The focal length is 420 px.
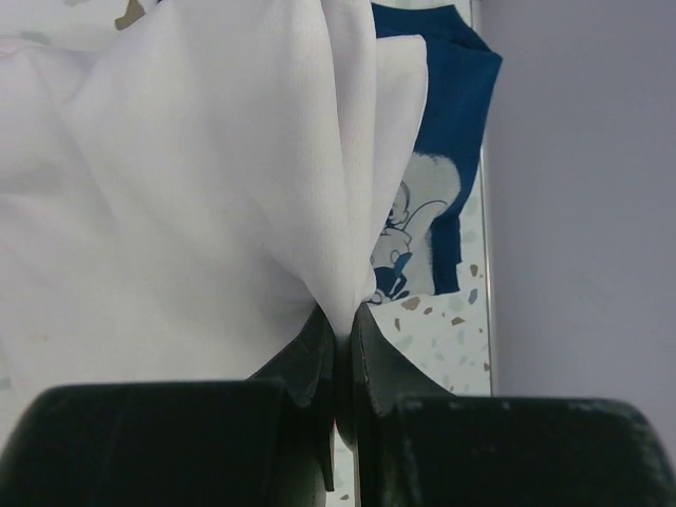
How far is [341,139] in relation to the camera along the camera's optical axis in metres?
0.124

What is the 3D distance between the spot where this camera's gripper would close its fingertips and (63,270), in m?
0.138

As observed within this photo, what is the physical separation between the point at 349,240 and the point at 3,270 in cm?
17.1

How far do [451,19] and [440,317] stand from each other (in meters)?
0.254

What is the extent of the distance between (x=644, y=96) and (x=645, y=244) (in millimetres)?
116

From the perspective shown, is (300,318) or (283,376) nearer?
(283,376)

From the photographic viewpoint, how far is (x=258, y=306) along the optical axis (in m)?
0.165

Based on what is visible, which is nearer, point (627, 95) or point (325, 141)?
point (325, 141)

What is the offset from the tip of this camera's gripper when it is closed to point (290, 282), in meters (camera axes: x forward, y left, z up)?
(0.002, 0.019, 0.010)

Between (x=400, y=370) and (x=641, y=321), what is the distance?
1.190 ft

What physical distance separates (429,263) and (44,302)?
25.8 cm

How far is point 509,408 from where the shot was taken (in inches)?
1.28

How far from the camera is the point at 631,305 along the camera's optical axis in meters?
0.356

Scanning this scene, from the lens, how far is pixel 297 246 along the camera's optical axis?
136 mm

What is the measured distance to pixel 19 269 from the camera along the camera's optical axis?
7.47 inches

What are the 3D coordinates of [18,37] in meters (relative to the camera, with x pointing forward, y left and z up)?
(0.197, 0.157, 0.106)

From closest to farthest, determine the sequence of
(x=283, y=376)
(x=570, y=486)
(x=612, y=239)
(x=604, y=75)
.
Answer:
(x=570, y=486), (x=283, y=376), (x=604, y=75), (x=612, y=239)

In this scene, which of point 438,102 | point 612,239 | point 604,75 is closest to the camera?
point 438,102

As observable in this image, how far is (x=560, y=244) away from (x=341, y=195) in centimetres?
34.2

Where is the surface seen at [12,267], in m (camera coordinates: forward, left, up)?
(0.189, 0.154, -0.004)

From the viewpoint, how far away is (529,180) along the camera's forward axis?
0.405m

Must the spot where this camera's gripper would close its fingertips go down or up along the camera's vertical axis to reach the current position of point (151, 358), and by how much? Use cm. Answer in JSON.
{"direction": "down", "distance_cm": 2.9}

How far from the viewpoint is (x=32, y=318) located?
0.196 metres

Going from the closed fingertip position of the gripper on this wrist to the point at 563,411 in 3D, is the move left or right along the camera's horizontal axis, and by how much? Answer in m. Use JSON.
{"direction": "right", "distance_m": 0.018}

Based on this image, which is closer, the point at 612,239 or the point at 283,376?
the point at 283,376

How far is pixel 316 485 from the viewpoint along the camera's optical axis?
0.212 feet

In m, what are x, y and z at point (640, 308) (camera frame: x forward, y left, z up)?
(0.351, -0.252, -0.042)
